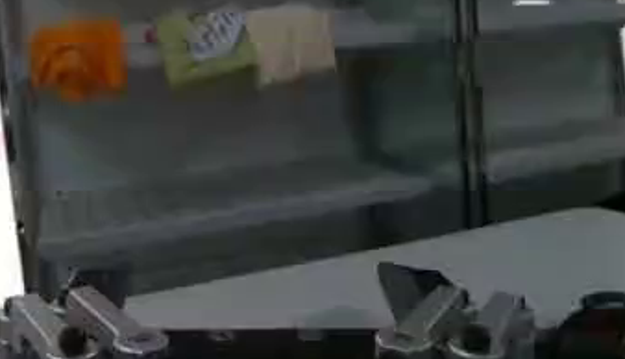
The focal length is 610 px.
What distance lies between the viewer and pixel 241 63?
123.7 centimetres

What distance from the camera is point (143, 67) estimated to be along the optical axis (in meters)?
1.189

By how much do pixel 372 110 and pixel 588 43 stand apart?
0.812m

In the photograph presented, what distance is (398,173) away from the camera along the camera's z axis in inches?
62.75

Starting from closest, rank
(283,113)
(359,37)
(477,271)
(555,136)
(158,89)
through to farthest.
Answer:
(477,271), (359,37), (158,89), (283,113), (555,136)

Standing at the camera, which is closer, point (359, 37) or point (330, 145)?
point (359, 37)

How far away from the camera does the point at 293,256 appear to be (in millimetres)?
1733

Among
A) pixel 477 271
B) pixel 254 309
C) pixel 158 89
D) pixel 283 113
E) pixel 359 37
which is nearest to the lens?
pixel 254 309

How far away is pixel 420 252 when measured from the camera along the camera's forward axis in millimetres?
805

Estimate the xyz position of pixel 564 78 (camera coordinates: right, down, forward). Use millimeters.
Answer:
(781, -322, 2030)

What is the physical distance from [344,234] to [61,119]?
2.769ft

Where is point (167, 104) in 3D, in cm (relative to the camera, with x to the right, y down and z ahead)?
(-38.1, -19.6, 155.8)

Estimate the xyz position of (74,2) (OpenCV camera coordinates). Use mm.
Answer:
(-603, -448, 1453)

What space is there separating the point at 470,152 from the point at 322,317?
2.836 ft

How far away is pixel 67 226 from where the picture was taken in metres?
1.237

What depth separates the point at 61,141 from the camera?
146.4 cm

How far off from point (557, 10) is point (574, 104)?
517 millimetres

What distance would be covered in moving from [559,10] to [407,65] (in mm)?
435

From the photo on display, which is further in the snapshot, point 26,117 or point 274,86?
point 274,86

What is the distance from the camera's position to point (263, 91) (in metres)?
1.661

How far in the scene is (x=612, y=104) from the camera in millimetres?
2132

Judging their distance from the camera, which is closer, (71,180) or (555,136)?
(71,180)

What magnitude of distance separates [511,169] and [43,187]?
1.164 m
